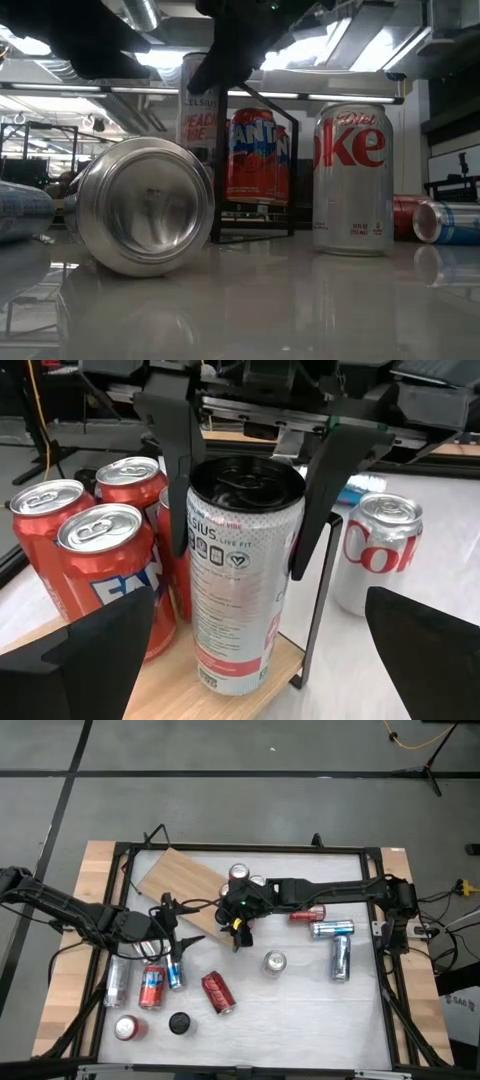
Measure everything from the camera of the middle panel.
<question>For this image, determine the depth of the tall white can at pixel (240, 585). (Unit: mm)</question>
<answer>156 mm</answer>
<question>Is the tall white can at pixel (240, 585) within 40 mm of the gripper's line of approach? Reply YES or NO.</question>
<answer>YES</answer>
